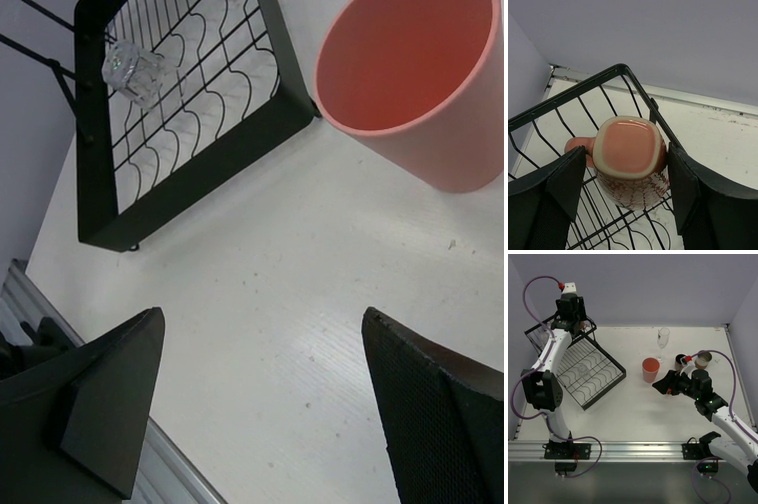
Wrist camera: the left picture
[request] What distance is there between the tumbler seen at <424, 95> and the spot at <131, 388> in cm?
[reply] Close to 24.7 cm.
[request] What's the 3D distance the spot at <315, 363> to the spot at <255, 342> in cm?
[reply] Around 6.3 cm.
[request] So how far away from us is the spot at <255, 342> in this picture in cm?
[reply] Close to 36.2 cm.
[request] How far away does the tumbler seen at <424, 95> sit from the point where this was shot in cm?
[reply] Roughly 26.0 cm from the viewpoint.
[request] I'd like to know the distance between the spot at <466, 406> and the spot at <332, 67>. Give it in cm.
[reply] I get 19.3 cm.
[request] depth check: the spot at <466, 406> vs the spot at <122, 405>, which is farther
[reply] I think the spot at <122, 405>.
[request] In three-dimensional space, how far apart are the spot at <439, 486> and the spot at <122, 405> in cm?
[reply] Just about 7.7 cm.
[request] Distance of the spot at <315, 363> from the lens in cm?
[reply] Somewhere near 32.0 cm.
